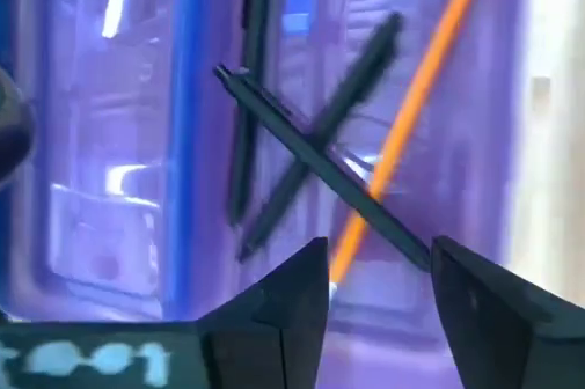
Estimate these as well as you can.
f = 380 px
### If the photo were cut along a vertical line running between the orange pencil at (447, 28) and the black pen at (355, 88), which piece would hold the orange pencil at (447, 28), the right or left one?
right

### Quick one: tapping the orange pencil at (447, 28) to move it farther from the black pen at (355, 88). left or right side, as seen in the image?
left

